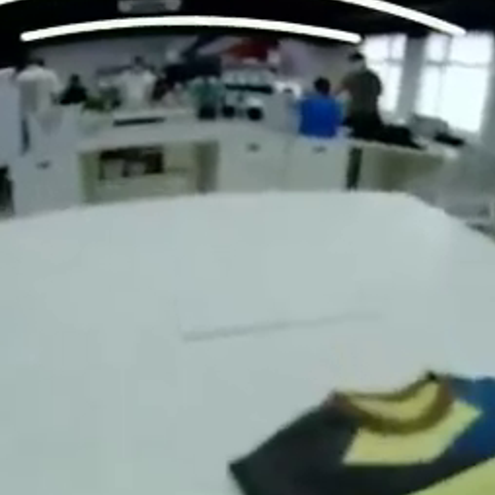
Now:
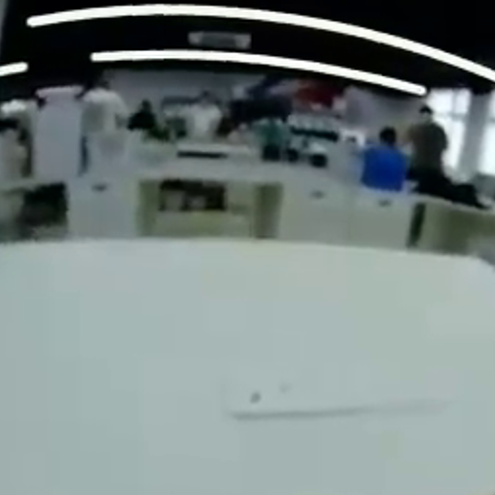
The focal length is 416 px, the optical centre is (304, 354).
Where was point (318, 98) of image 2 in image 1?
[252, 52]
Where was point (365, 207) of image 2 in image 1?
[301, 155]
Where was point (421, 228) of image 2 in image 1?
[359, 172]
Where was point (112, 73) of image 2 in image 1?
[43, 50]
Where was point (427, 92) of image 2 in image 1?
[362, 40]
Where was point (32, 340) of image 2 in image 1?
[6, 305]
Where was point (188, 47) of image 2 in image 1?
[118, 16]
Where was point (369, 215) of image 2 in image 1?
[305, 162]
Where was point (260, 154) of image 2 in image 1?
[196, 114]
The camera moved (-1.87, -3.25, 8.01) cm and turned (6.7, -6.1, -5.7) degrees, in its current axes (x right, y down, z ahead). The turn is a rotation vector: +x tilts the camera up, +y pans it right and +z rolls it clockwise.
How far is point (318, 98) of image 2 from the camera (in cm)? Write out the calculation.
In image 1: (252, 52)
Lens distortion: too large to triangulate
Depth by eye ≈ 535.0 cm
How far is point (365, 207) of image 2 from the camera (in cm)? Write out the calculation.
In image 1: (301, 155)
Lens distortion: too large to triangulate
Depth by eye ≈ 225.6 cm
